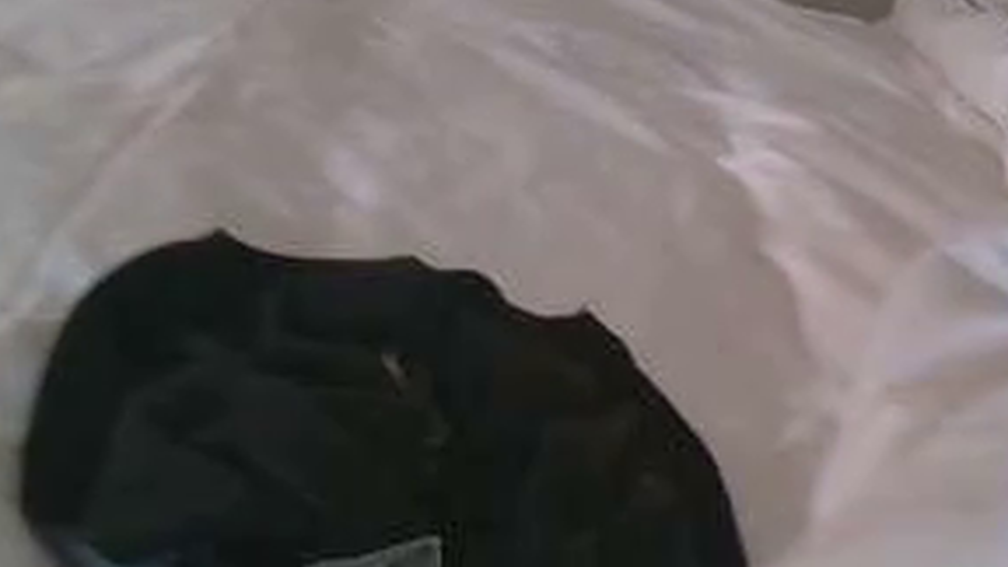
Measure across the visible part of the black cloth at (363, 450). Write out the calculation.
True span ≈ 27.2 cm
Edges: (35, 400), (730, 507)
Apparent span = √((730 - 35)² + (507 - 400)²) = 703 px
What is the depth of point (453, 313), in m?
0.56
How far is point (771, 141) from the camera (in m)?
1.06
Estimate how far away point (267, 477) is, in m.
0.44
